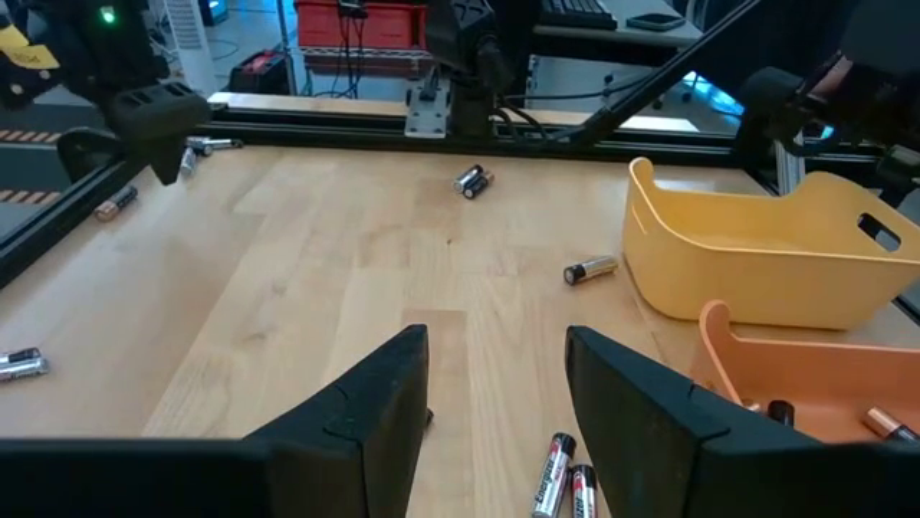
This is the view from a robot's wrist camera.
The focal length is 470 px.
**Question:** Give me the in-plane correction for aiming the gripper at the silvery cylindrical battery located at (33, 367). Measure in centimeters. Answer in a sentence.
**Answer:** The sideways and vertical offset from the gripper's axis to the silvery cylindrical battery located at (33, 367) is 28 cm left and 10 cm down.

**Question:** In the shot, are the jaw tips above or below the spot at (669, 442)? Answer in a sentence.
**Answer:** In the shot, the jaw tips are above the spot at (669, 442).

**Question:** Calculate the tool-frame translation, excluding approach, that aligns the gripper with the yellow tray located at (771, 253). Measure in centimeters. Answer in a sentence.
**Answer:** To center the yellow tray located at (771, 253) on the tool axis, the gripper moves 19 cm right and 4 cm down.

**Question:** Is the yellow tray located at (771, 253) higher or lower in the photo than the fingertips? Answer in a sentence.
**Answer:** In the photo, the yellow tray located at (771, 253) appears higher than the fingertips.

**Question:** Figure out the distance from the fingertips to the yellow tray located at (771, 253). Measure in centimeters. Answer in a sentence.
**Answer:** The distance from the fingertips to the yellow tray located at (771, 253) is 28 cm.

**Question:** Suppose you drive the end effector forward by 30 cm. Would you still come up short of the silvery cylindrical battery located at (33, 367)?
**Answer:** No.

